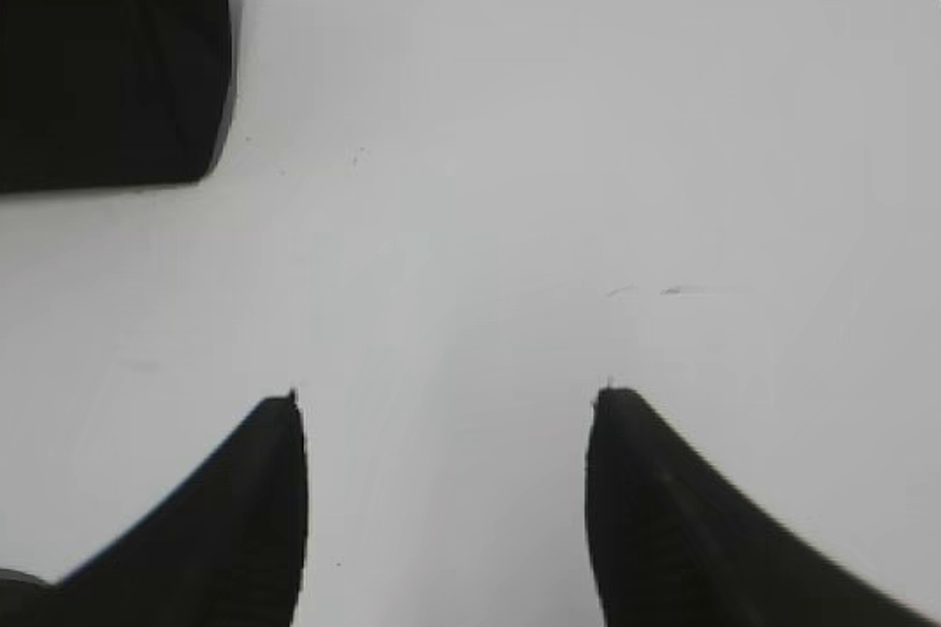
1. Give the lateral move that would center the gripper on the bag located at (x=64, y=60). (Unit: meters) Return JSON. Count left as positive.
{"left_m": 0.16}
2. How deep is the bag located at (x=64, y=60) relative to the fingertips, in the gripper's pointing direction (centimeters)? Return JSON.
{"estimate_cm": 28}
